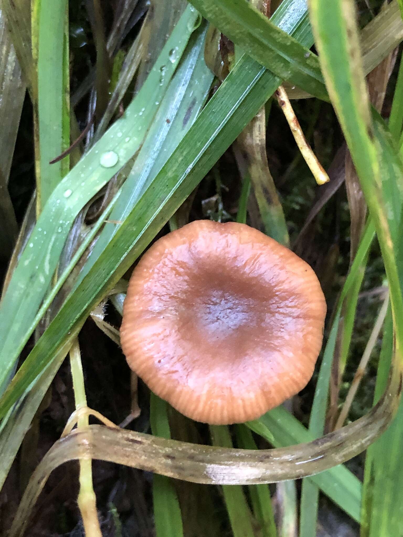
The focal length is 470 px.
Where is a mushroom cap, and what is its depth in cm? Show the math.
Pixel: (222, 321)
Opposite edges: (135, 268), (310, 375)
Apparent size = sqrt((310 - 135)^2 + (375 - 268)^2) = 205 px
Actual size ≈ 4.2 cm
Depth = focal length * actual size / apparent size = 470 * 4.2 / 205 = 9.6 cm
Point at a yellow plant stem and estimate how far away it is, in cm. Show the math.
Pixel: (301, 137)
Opposite edges: (277, 89), (323, 183)
Apparent size = sqrt((323 - 277)^2 + (183 - 89)^2) = 105 px
Actual size ≈ 2.1 cm
Depth = focal length * actual size / apparent size = 470 * 2.1 / 105 = 9.4 cm
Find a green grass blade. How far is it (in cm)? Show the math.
Pixel: (321, 404)
Opposite edges: (302, 531), (368, 224)
Apparent size = sqrt((368 - 302)^2 + (531 - 224)^2) = 314 px
Actual size ≈ 6.9 cm
Depth = focal length * actual size / apparent size = 470 * 6.9 / 314 = 10.3 cm
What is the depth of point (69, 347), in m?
0.097
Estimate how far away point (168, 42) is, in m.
0.096
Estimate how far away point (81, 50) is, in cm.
11.3
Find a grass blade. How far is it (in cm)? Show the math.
Pixel: (162, 133)
Opposite edges: (80, 280), (205, 28)
Apparent size = sqrt((205 - 80)^2 + (280 - 28)^2) = 281 px
Actual size ≈ 5.8 cm
Depth = focal length * actual size / apparent size = 470 * 5.8 / 281 = 9.7 cm
